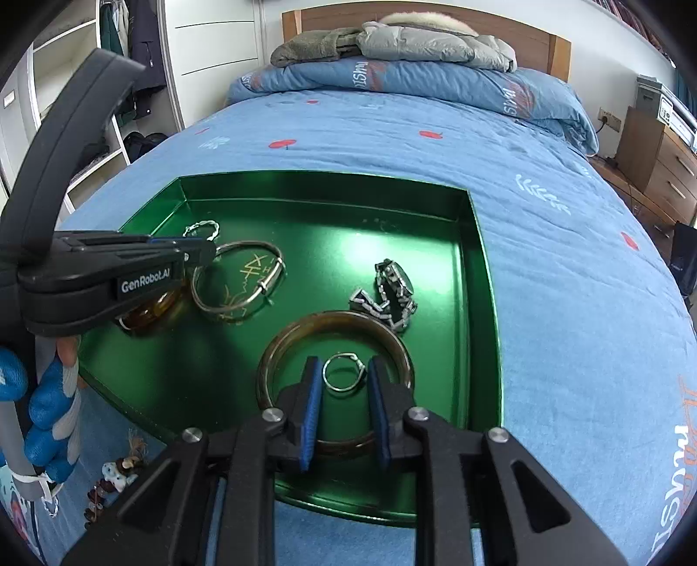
Q1. How much greater is the camera distance to pixel <442, 178> than to pixel <251, 318> in cm?
A1. roughly 12.1 cm

Q2. Give me the depth of pixel <267, 292>. Measure in cm.
A2. roughly 16.4 cm

Q3. What distance separates pixel <187, 348> from the camera in cm?
A3. roughly 14.0 cm

Q4. Estimate the camera's range to pixel <258, 368>. Measure in cm.
A4. roughly 12.4 cm

Q5. Would you say pixel <197, 160> lies more than 50 cm from where the camera is? Yes or no?
A5. no

Q6. Please tell me the depth of pixel <358, 213> as seen from the camera. Measure in cm.
A6. roughly 21.8 cm

